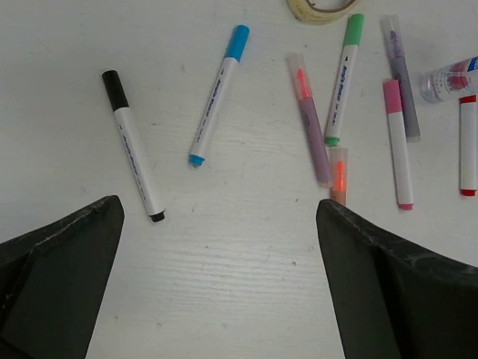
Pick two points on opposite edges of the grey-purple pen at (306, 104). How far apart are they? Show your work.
Actual size ≈ 12.0 cm
Edges: (294, 53), (327, 187)
Size in the image = √((327 - 294)² + (187 - 53)²) = 138 px
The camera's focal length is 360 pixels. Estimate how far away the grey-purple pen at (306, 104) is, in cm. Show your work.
Distance = focal length × actual size / size in the image = 360 × 12.0 / 138 = 31.3 cm
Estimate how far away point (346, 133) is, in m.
0.33
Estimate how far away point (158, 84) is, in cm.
29.0
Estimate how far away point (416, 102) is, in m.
0.35
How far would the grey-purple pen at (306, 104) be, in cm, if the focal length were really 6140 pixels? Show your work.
Distance = focal length × actual size / size in the image = 6140 × 12.0 / 138 = 533.9 cm
